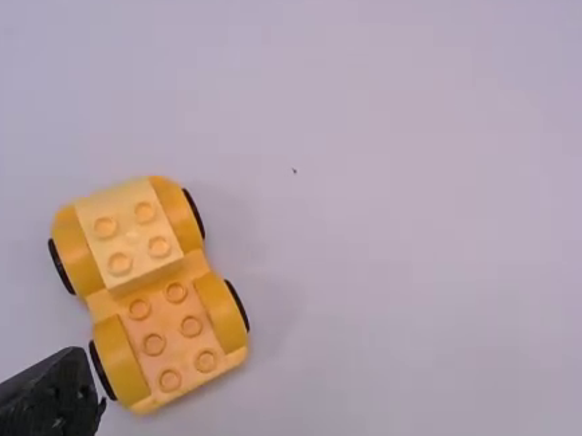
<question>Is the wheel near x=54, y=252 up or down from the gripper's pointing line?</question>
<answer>down</answer>
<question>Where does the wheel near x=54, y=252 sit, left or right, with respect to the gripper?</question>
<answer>left</answer>
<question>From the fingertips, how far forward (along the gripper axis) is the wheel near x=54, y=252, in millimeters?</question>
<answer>~110 mm</answer>
